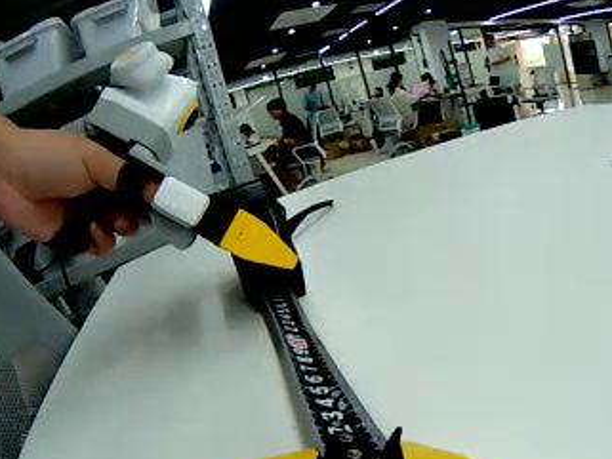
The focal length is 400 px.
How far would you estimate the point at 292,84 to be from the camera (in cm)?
546.5

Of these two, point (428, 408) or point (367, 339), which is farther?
point (367, 339)

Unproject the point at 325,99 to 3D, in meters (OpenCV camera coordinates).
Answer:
(0.232, -1.818, 5.460)

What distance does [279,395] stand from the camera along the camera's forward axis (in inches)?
7.09

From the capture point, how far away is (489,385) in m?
0.139

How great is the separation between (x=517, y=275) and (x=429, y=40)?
573.8 cm

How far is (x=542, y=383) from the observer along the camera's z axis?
0.416ft

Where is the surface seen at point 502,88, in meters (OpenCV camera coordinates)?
(2.599, -1.982, 4.800)

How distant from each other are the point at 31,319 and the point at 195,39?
0.917m

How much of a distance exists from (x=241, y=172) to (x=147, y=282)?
690 mm

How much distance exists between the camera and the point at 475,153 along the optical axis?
0.578 m

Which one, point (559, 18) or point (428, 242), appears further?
point (559, 18)

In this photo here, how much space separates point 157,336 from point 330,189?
1.276 ft

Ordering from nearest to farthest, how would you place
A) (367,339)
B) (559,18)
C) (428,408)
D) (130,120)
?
(428,408) < (367,339) < (130,120) < (559,18)

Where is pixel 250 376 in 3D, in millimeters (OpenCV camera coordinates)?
(-31, 77, 204)

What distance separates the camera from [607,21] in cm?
425.3

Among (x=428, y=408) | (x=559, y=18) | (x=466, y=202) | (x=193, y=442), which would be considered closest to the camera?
(x=428, y=408)

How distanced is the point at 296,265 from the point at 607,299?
0.193 m

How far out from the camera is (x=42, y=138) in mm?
229

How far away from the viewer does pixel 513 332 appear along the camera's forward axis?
16.4 cm

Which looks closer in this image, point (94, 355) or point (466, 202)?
point (94, 355)

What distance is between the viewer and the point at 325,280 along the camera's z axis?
293mm

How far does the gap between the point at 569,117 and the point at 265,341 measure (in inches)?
32.21
